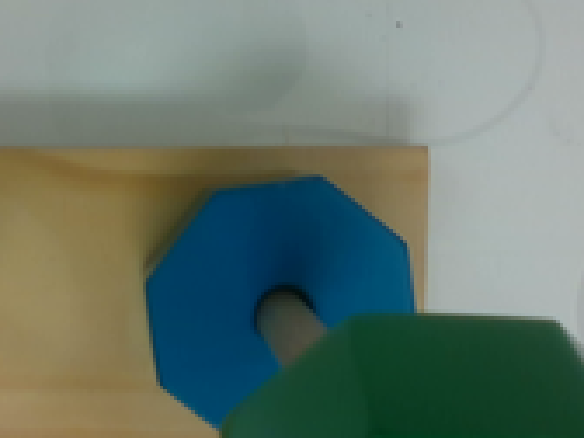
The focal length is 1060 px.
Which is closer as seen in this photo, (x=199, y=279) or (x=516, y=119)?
(x=199, y=279)

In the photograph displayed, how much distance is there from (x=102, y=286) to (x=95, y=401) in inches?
1.31

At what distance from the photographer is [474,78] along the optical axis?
32.5cm

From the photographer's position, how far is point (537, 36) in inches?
12.87

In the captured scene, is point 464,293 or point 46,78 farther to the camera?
point 464,293

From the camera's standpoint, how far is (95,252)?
0.968 ft

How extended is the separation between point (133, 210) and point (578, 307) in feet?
0.462

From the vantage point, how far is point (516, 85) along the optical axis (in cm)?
32.7

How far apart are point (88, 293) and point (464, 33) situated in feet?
0.441

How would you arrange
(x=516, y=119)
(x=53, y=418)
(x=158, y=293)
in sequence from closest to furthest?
(x=158, y=293) → (x=53, y=418) → (x=516, y=119)

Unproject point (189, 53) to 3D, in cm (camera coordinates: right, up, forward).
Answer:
(-3.0, 4.8, 31.0)

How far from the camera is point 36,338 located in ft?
0.967

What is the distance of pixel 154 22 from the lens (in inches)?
12.13

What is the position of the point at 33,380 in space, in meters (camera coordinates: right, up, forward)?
(-0.073, -0.046, 0.296)

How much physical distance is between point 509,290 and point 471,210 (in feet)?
0.090

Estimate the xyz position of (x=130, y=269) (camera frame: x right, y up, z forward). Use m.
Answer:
(-0.045, -0.014, 0.297)

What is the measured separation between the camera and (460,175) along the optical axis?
0.327 m

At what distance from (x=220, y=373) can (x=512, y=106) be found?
0.123m

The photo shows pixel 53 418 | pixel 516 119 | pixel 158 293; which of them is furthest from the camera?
pixel 516 119

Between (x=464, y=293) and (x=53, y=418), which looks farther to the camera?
(x=464, y=293)

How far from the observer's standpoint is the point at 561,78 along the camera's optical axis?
1.080 ft

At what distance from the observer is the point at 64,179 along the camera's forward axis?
292 millimetres

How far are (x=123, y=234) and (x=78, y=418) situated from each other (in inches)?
2.14
